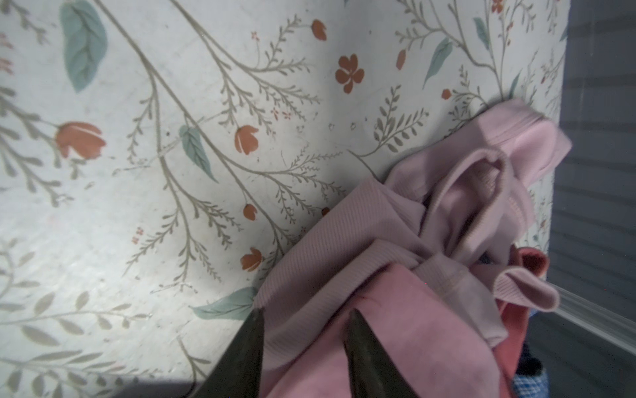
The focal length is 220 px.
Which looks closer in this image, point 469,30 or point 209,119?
point 209,119

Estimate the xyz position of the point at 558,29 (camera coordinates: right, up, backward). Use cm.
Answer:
(22.9, 13.9, -20.2)

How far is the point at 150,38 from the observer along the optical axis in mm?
73

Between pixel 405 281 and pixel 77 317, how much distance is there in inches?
5.18

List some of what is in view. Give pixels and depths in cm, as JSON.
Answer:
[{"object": "cloth", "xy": [347, 234], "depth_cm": 10.7}]

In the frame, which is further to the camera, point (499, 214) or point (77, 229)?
point (499, 214)

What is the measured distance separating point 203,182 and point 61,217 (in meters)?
0.04

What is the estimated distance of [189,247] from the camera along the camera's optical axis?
9.7 centimetres

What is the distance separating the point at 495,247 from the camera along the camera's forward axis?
0.17m

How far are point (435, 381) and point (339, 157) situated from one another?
10.9 cm

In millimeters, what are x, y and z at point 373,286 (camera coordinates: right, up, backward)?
(29, -38, -97)

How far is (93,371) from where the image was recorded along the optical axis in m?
0.09

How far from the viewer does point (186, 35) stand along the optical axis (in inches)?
3.05

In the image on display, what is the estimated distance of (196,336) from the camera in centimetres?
11.1

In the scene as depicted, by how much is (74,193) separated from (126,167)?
1.7cm

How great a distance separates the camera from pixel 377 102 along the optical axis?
0.412 feet

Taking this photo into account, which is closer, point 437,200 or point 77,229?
point 77,229

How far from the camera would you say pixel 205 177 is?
9.3cm
